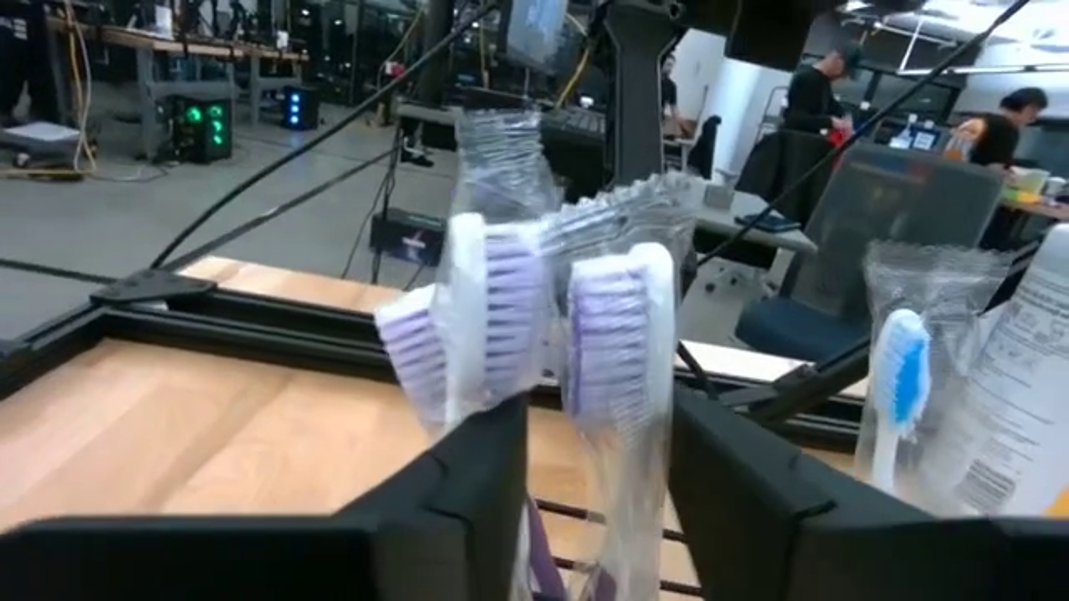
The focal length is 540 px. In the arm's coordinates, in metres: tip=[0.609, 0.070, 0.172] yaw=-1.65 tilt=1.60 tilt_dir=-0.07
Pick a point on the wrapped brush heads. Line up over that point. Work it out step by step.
Wrapped brush heads: at (622, 341)
Where the gripper would land: below the image
Error right in the image ≈ 0.002 m
Error up in the image ≈ -0.009 m (measured in the arm's xy plane; from this camera angle, the point appears above the landing spot)
Image right, in the arm's axes = (cos(yaw), sin(yaw)) = (cos(-1.65), sin(-1.65)) = (-0.079, -0.997)
Image up, in the arm's axes = (-sin(yaw), cos(yaw)) = (0.997, -0.079)
Move = error right × image right + error up × image up = 0.002 × (-0.079, -0.997) + (-0.009) × (0.997, -0.079) = (-0.009, -0.001) m
Goal = tip + move = (0.609, 0.070) + (-0.009, -0.001) = (0.600, 0.069) m
Distance to move = √((-0.009)² + (-0.001)²) = 0.009 m
Lined up to begin with (within 0.02 m)? 0.009 < 0.02, so yes
